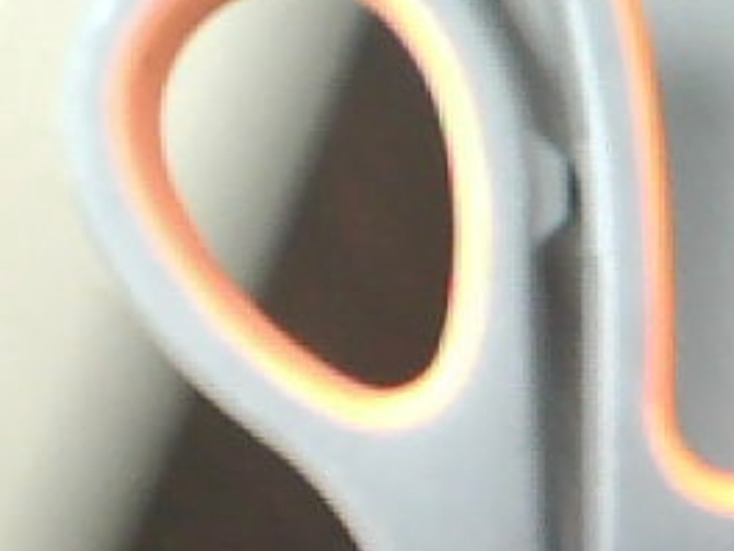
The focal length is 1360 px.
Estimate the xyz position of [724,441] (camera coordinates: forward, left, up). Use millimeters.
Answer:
(427, -115, -53)

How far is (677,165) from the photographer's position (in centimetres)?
49.9

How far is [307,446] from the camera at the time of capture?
4.10 inches

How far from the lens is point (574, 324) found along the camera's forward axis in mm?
108

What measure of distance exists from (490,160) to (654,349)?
20mm

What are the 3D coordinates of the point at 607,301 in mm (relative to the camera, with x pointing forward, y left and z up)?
(102, -18, -2)

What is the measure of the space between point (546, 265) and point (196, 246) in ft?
0.091

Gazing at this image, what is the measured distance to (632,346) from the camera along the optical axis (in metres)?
0.100

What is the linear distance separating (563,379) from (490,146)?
19 millimetres

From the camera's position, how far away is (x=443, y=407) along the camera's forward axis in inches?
4.05

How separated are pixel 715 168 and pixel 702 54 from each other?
0.189 feet

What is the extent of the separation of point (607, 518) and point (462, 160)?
0.101 feet

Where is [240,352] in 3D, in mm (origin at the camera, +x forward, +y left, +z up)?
(107, 10, -6)

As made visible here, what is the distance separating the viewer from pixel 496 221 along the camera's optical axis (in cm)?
10.6

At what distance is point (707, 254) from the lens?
472 millimetres

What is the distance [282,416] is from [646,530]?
2.9 centimetres

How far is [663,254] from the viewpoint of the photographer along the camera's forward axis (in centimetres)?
10.3

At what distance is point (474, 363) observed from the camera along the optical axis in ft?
0.339
